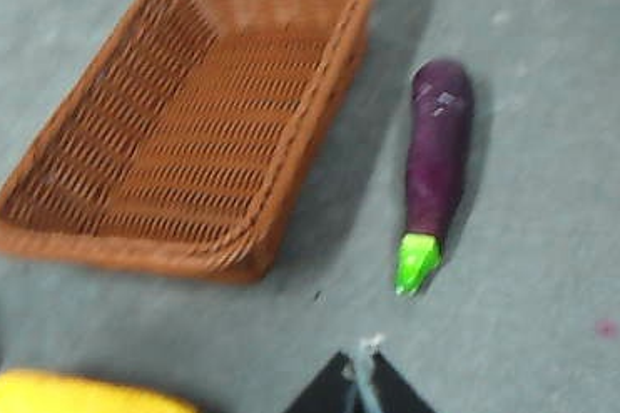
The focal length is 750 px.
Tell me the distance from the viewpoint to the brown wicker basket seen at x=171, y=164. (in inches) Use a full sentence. The depth of the brown wicker basket seen at x=171, y=164 is 20.8 in.
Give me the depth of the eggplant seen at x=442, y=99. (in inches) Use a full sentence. The depth of the eggplant seen at x=442, y=99 is 17.6 in.
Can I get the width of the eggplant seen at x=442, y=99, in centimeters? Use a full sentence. The eggplant seen at x=442, y=99 is approximately 3.3 cm in width.
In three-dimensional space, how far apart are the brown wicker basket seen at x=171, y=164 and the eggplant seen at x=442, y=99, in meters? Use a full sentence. Between the brown wicker basket seen at x=171, y=164 and the eggplant seen at x=442, y=99, the distance is 0.202 m.
